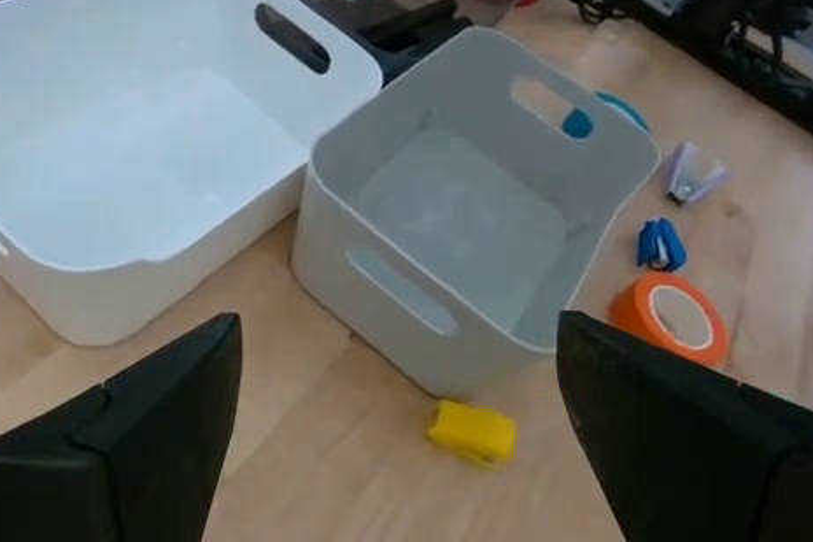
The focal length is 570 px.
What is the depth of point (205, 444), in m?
0.086
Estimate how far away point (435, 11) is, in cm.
42.4
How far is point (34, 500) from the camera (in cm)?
4.8
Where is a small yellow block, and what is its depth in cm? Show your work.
Pixel: (472, 430)
Edge pixels: (434, 419), (513, 447)
Size in pixels = sqrt((513 - 434)^2 + (447 - 419)^2) = 84 px
True size ≈ 3.7 cm
Depth = focal length * true size / size in pixels = 570 * 3.7 / 84 = 25.1 cm
